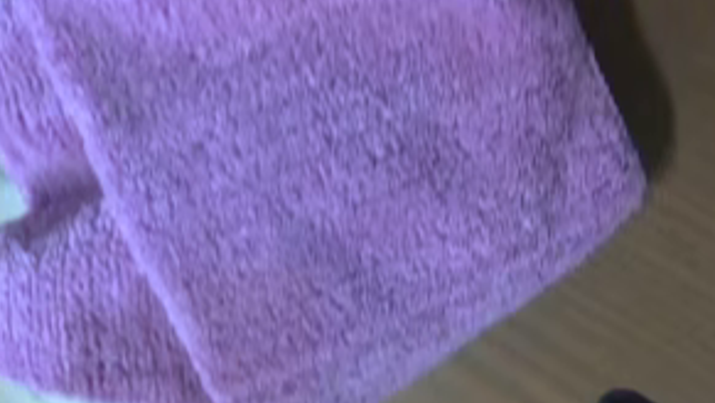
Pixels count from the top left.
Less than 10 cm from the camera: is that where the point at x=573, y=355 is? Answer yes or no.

no

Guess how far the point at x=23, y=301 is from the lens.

Roughly 21.5 cm from the viewpoint.

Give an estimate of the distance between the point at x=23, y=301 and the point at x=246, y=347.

Roughly 6.7 cm.

